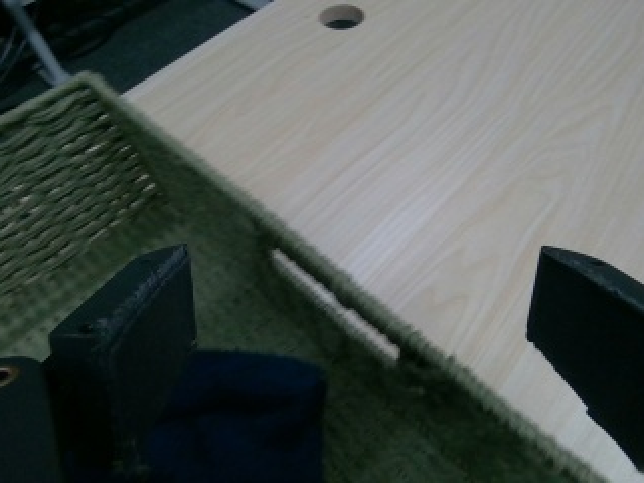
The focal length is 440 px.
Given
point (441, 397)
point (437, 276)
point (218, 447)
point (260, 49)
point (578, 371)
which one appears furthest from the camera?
point (260, 49)

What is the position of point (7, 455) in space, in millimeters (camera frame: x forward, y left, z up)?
(48, 35, -24)

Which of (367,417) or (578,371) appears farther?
(367,417)

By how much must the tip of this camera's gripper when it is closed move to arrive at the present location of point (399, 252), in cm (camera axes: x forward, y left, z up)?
(19.8, -4.5, 0.0)

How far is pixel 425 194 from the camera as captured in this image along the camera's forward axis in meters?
0.339

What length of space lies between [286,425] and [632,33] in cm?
49.7

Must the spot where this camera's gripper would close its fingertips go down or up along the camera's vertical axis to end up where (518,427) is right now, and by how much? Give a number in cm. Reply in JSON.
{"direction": "down", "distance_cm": 5.1}

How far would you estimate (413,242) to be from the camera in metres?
0.315

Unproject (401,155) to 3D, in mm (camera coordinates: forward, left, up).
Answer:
(362, -66, 71)

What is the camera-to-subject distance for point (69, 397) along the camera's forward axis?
0.211 feet

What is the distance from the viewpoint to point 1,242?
27.2 centimetres

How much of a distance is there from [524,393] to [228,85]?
36.1cm

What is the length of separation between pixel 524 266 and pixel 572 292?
0.236 meters

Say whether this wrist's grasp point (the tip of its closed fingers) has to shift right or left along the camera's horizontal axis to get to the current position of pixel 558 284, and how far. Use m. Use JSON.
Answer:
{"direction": "right", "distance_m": 0.038}

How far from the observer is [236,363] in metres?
0.259

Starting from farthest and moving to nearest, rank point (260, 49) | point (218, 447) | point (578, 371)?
point (260, 49) → point (218, 447) → point (578, 371)

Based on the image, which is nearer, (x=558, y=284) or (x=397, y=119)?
(x=558, y=284)

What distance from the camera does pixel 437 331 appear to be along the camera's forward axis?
0.279 metres

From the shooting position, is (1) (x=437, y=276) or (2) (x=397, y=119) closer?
(1) (x=437, y=276)

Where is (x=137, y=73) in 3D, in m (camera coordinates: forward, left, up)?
(1.535, 0.648, 0.592)

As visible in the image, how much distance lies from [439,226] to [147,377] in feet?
0.903

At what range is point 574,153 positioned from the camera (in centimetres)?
35.4

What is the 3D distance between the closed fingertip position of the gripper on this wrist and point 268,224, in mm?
79

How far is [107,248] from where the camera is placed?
0.320 m

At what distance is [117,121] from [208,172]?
105mm

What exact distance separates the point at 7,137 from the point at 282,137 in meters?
0.200

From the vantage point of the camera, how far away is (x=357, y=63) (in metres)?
0.431
